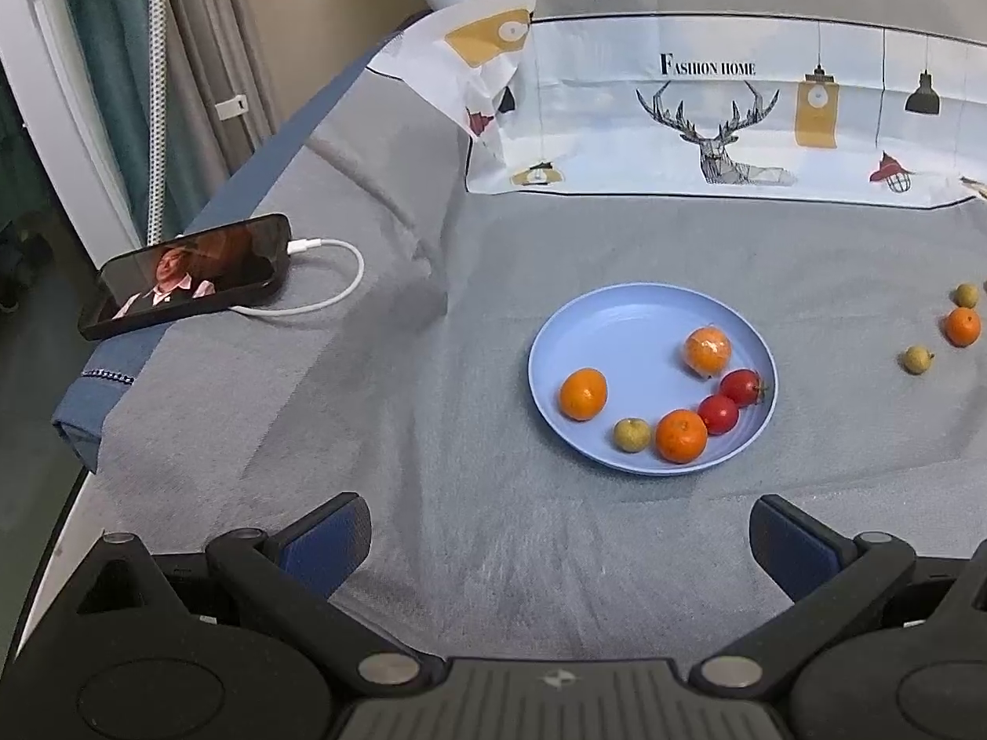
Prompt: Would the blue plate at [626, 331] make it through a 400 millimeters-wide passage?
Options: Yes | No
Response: Yes

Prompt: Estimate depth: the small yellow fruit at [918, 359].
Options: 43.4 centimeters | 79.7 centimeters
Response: 43.4 centimeters

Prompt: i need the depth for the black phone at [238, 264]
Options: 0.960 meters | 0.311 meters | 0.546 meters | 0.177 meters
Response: 0.311 meters

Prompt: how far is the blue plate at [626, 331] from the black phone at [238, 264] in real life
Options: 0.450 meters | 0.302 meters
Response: 0.302 meters

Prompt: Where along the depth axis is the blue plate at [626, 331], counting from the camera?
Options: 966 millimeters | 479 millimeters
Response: 479 millimeters

